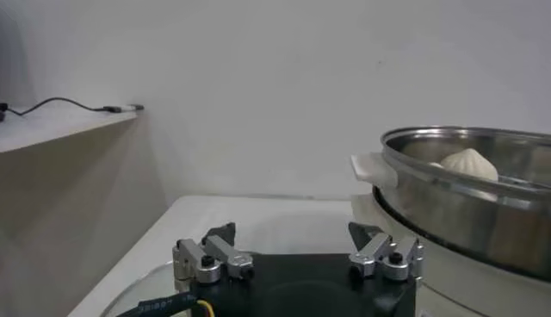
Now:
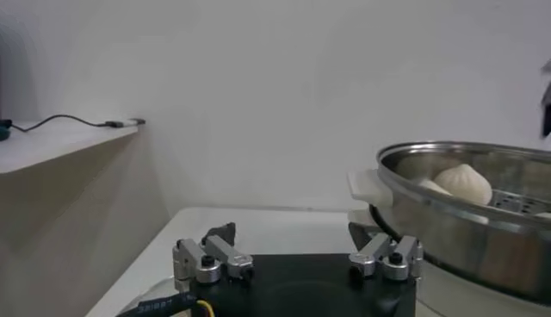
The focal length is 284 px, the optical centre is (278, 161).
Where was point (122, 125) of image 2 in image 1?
[120, 110]
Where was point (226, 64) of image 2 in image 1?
[227, 48]
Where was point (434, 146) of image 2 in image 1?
[439, 131]
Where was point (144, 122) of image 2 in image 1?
[142, 108]
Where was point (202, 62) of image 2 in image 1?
[202, 46]
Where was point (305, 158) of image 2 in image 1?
[306, 146]
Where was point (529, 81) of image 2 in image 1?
[536, 67]
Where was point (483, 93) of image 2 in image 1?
[488, 79]
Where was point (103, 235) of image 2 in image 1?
[102, 223]
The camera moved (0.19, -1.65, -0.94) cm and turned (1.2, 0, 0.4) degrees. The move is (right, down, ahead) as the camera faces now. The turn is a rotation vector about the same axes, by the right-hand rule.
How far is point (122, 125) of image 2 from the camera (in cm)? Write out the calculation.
Same point in image 1: (120, 110)
Lens distortion: small
With the camera's turn undone = (120, 110) rotated by (-1.2, 0, -0.4) degrees = (120, 117)
Parallax in y = 117 - 125 = -8 px, too small to triangulate
Depth by eye: about 63.9 cm
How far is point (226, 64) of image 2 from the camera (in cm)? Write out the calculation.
Same point in image 1: (227, 48)
Lens distortion: small
With the camera's turn undone = (227, 48) rotated by (-1.2, 0, -0.4) degrees = (227, 55)
Parallax in y = 55 - 64 = -9 px, too small to triangulate
Depth by eye: about 63.5 cm
